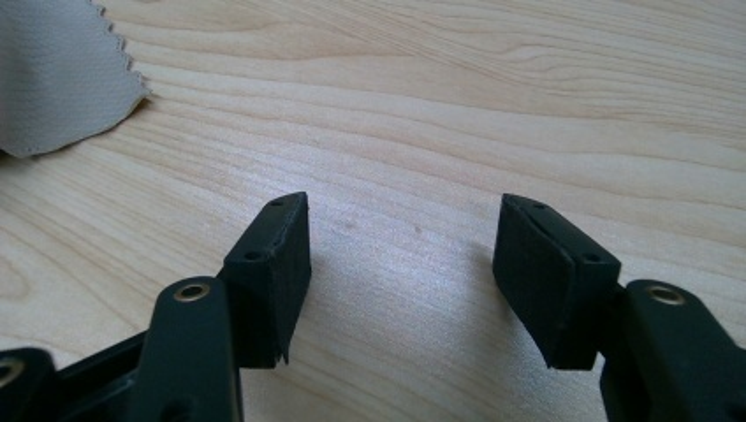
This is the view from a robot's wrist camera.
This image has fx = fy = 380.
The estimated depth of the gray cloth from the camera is 14.4 centimeters.
